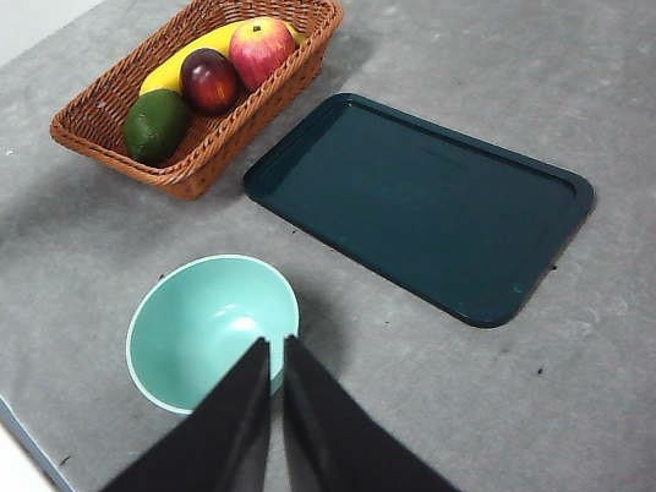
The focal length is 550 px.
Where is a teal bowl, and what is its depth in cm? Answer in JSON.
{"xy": [206, 312], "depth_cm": 42.8}
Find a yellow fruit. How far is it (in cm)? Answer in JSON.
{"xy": [164, 77], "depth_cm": 59.1}
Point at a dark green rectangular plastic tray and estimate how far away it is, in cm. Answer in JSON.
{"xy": [455, 217], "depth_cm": 45.2}
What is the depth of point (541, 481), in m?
0.324
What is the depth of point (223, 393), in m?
0.094
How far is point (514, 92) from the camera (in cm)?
53.4
